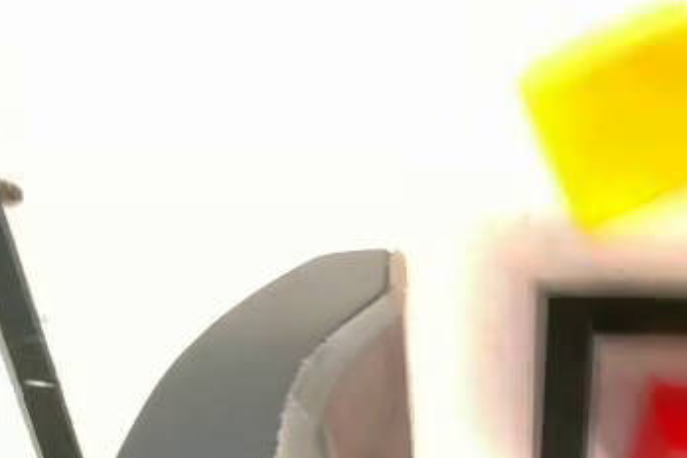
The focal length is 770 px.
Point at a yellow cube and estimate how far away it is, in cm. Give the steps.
Location: (632, 123)
Endpoints: (597, 35), (667, 192)
Apparent size = √((667 - 597)² + (192 - 35)²) = 172 px
Physical size ≈ 3.8 cm
Distance = focal length × physical size / apparent size = 770 × 3.8 / 172 = 17.0 cm
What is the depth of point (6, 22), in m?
0.223
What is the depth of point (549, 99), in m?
0.172
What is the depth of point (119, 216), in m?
0.246
